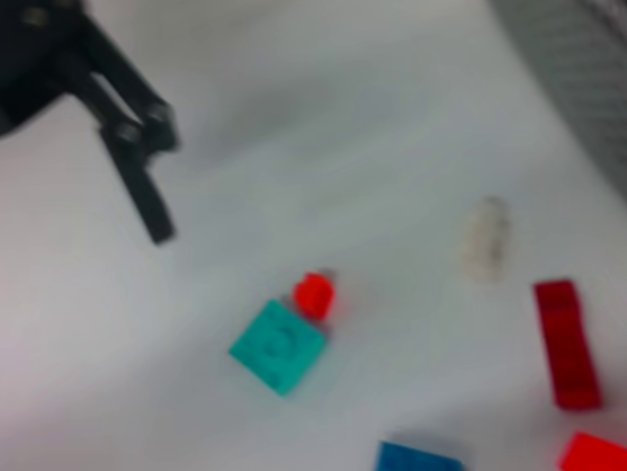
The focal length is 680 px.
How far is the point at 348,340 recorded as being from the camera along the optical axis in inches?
11.72

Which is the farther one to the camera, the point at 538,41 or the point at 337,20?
the point at 337,20

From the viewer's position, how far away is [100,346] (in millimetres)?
339

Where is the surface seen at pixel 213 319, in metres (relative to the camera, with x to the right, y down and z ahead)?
(-0.048, 0.040, 0.325)

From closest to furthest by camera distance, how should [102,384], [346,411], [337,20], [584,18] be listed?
[584,18]
[346,411]
[102,384]
[337,20]

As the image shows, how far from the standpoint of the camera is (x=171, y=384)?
1.033 ft

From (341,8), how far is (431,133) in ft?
0.366

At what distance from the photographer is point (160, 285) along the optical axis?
345 millimetres

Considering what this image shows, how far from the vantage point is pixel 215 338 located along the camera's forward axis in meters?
0.320

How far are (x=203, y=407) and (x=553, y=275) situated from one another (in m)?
0.162

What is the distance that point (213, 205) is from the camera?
0.360 metres

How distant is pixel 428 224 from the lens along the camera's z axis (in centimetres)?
31.3

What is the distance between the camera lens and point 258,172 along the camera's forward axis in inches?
14.20

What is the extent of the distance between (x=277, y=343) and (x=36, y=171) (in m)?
0.208

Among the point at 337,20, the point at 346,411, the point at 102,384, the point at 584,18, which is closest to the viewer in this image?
the point at 584,18

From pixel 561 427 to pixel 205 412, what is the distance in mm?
149

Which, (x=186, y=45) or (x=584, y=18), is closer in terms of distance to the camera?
(x=584, y=18)

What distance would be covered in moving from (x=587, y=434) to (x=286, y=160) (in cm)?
19.6

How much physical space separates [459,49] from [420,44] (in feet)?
0.072

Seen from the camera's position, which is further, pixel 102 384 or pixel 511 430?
pixel 102 384

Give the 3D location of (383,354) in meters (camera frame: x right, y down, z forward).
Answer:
(0.030, 0.051, 0.289)

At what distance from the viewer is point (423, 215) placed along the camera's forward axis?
0.316m

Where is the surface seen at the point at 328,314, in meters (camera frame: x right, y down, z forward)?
(0.007, 0.036, 0.307)
